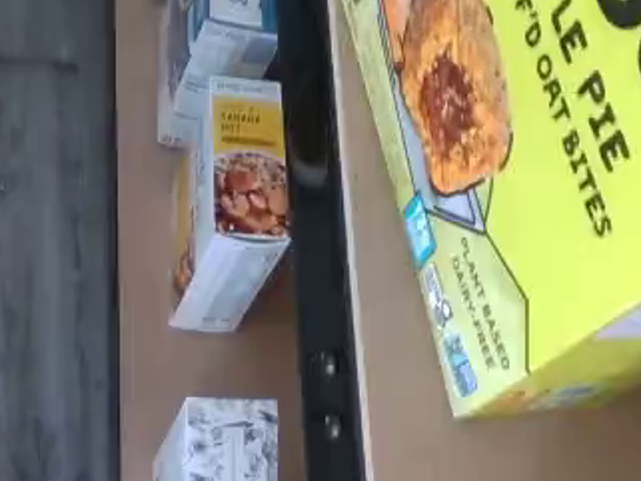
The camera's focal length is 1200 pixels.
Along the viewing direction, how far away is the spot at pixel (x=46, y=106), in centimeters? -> Close to 116.6 cm.
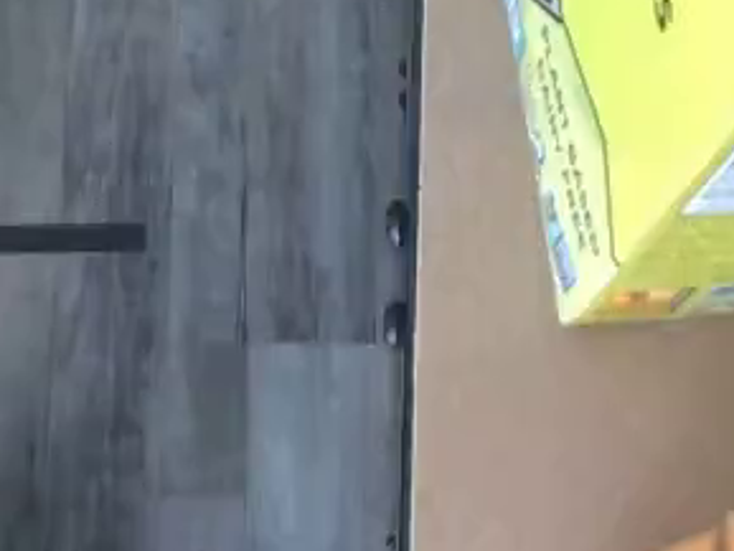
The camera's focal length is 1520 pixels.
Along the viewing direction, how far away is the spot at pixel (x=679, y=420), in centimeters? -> Close to 26.6 cm.
